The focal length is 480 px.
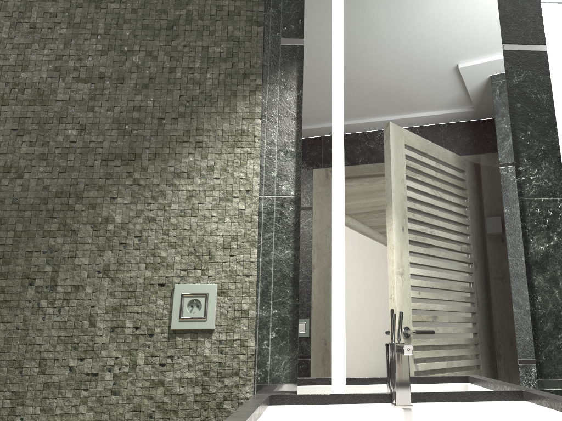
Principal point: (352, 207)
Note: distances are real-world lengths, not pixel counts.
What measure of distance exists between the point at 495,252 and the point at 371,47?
0.78 m

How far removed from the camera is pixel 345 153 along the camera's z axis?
4.94 ft

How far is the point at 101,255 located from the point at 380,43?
1.11 meters

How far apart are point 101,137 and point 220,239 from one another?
51 cm

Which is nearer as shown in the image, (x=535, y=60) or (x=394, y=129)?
(x=394, y=129)

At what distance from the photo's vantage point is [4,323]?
1354mm

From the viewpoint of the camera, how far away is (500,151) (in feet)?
5.05

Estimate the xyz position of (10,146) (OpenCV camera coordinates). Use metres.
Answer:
(-1.07, -0.19, 1.49)

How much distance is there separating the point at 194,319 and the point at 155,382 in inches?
7.8

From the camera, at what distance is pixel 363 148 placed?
59.5 inches

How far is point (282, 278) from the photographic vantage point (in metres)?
1.44

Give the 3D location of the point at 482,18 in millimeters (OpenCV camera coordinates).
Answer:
(452, -654, 1667)

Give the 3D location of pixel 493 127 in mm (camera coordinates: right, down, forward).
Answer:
(458, -259, 1560)

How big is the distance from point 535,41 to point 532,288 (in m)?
0.88

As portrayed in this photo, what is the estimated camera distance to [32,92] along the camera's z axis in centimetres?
154

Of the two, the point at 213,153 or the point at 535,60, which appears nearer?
the point at 213,153

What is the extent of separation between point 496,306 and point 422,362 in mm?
273

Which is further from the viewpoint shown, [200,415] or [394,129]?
[394,129]

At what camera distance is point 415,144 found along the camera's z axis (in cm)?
153

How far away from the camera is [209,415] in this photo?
1323 mm

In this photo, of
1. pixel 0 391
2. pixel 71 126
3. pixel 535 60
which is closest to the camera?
pixel 0 391

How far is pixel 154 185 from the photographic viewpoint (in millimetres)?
1486

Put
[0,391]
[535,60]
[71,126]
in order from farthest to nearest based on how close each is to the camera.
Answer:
[535,60]
[71,126]
[0,391]
